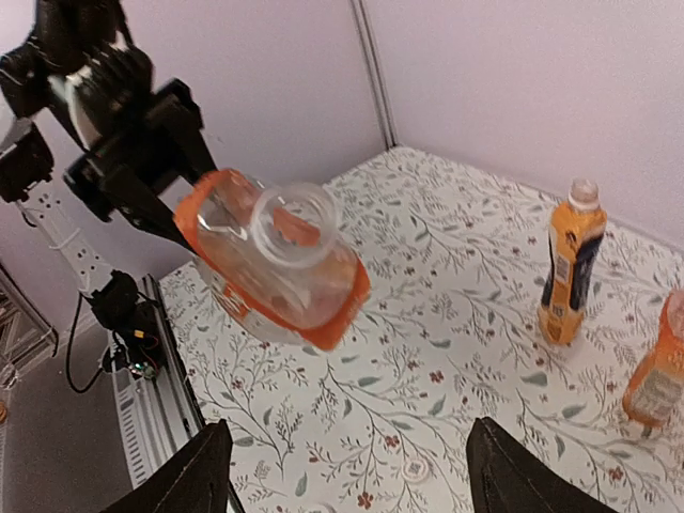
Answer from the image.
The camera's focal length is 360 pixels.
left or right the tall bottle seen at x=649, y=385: right
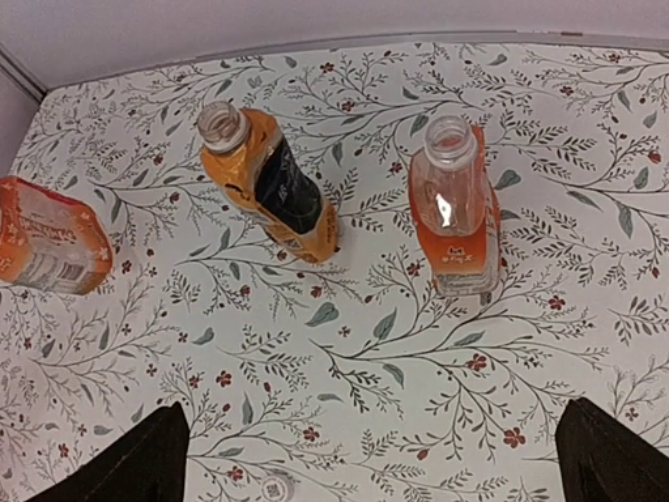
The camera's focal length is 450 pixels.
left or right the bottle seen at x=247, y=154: left
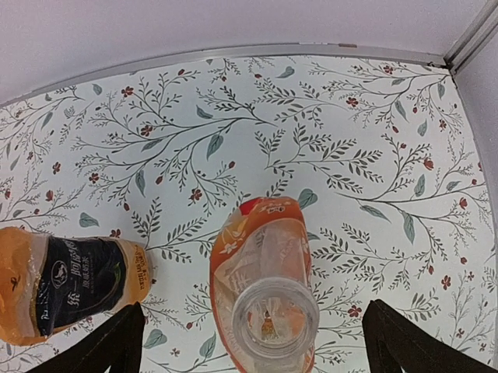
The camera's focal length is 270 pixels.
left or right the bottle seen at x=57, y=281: left
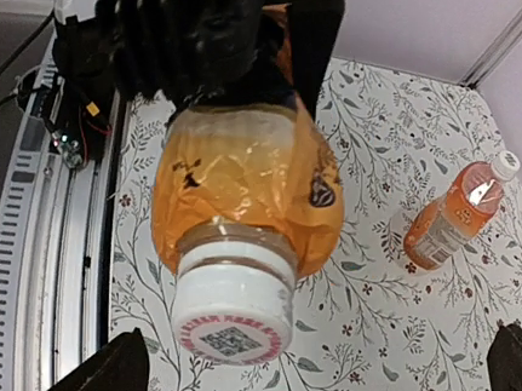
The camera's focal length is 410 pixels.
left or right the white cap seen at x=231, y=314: left
